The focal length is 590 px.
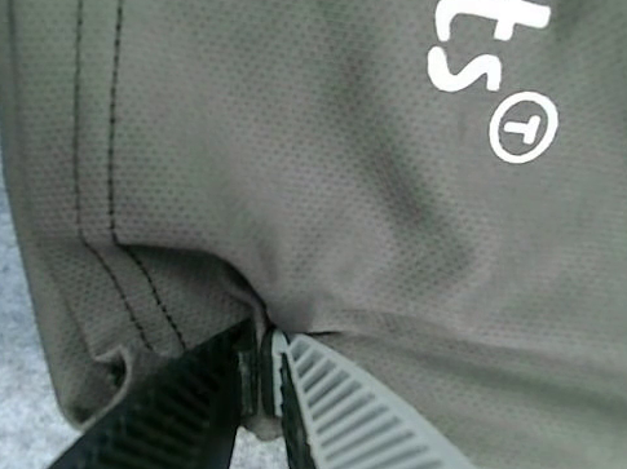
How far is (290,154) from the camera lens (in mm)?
116

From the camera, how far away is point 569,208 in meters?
0.135

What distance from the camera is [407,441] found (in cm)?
9.0

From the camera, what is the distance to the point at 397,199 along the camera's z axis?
124 mm

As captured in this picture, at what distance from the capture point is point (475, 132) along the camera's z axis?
124 millimetres

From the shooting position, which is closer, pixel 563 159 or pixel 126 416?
pixel 126 416

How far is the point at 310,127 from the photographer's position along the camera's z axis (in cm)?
11.6

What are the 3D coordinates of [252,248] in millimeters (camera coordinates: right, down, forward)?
(-12, 3, 119)

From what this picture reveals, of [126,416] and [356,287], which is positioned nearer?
[126,416]

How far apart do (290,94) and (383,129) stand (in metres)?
0.020

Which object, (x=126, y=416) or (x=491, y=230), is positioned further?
(x=491, y=230)

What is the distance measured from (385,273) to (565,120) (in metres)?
0.050

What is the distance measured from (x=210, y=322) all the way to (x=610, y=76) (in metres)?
0.100

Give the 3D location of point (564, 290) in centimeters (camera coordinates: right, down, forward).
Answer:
(5.8, 1.3, 13.9)

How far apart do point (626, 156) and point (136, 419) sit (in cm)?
11.6

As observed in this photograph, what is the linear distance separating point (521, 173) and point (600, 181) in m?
0.020

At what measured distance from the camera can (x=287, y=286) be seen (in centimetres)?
12.3

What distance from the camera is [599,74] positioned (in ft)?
0.420

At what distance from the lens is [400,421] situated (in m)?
0.094

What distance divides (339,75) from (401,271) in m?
0.044

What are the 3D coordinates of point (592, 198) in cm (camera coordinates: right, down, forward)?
(6.2, -0.8, 13.6)
